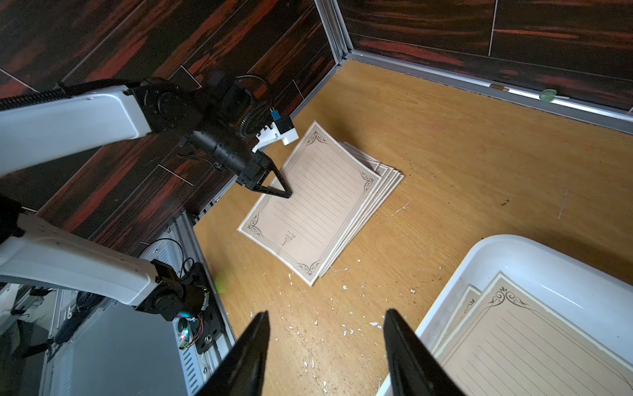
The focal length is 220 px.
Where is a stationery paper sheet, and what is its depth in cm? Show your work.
Position in the image: (318, 205)
Opposite edges: (275, 255), (348, 152)
Size in the image = sqrt((348 - 275)^2 + (255 - 152)^2) = 126 px
Physical size: about 27.1 cm
Depth = focal length * physical size / size in the image = 220 * 27.1 / 126 = 47.3 cm
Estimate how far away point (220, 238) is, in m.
0.602
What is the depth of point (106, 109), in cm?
26.3
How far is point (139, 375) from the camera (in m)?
0.513
